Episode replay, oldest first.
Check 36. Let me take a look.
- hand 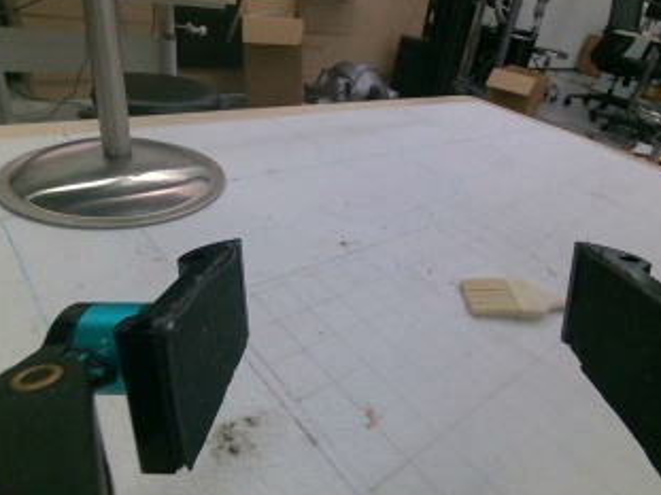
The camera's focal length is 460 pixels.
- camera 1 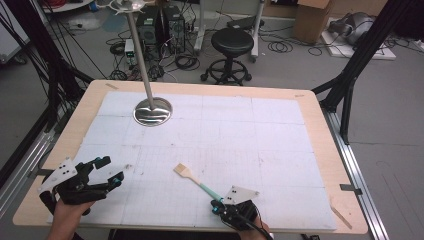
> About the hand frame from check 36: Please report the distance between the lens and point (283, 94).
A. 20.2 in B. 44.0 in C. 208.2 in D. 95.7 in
D. 95.7 in
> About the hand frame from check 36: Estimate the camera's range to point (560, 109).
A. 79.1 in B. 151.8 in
B. 151.8 in
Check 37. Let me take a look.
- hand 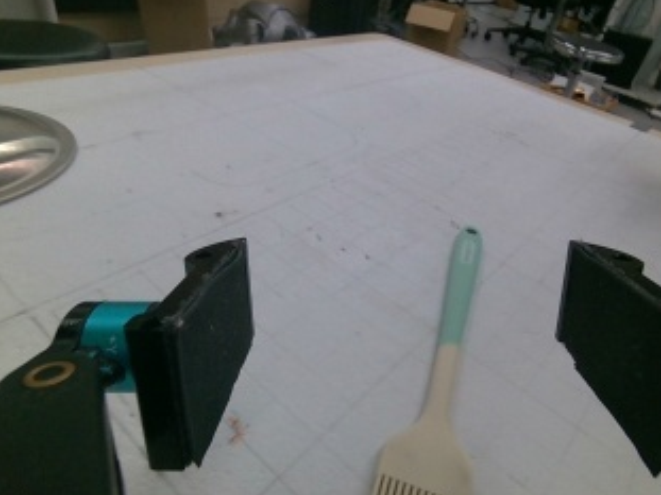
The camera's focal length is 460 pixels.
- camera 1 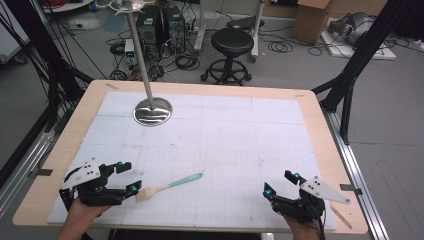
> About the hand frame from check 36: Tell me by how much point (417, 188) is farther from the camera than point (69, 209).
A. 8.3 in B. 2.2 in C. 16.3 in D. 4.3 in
D. 4.3 in
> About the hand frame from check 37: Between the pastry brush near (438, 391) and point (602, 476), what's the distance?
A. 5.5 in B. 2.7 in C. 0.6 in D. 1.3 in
B. 2.7 in
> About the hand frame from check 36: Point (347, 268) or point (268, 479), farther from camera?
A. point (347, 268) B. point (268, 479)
A. point (347, 268)
